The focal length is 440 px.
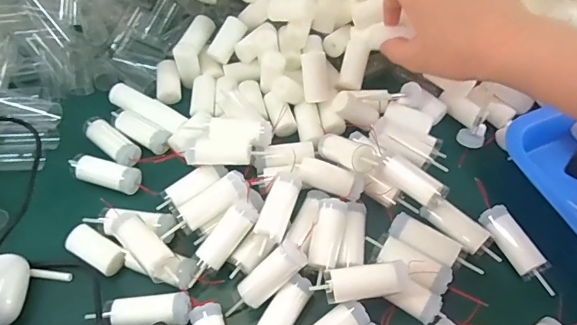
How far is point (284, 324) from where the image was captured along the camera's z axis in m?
0.283

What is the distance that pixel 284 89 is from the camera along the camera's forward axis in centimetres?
37.4

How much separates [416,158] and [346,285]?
12.1 cm

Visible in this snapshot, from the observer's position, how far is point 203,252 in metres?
0.300

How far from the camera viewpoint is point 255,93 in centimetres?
39.8

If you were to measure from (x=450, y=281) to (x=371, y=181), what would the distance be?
89mm

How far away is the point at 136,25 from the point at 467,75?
31.6 cm

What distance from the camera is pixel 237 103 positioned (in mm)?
361

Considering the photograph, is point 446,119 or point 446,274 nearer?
point 446,274

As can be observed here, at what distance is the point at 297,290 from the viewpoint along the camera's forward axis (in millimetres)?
290

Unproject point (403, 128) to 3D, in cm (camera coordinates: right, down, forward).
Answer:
(9.8, -2.9, 37.3)

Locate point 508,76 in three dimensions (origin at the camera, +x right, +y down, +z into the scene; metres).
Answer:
(0.132, -0.052, 0.264)

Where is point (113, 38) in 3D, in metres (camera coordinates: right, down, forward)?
(-0.172, -0.122, 0.431)

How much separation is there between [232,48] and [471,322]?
0.969ft

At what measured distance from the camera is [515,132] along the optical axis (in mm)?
347

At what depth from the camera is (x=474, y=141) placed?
370mm

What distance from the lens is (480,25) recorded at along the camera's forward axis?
266 millimetres

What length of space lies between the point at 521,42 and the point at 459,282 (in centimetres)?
15.7

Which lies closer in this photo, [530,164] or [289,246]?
[289,246]

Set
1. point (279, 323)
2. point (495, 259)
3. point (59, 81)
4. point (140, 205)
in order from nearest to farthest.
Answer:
point (279, 323) → point (495, 259) → point (140, 205) → point (59, 81)

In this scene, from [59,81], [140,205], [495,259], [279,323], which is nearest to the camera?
[279,323]

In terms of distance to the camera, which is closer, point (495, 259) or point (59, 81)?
point (495, 259)

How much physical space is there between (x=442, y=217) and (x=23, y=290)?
0.983 feet
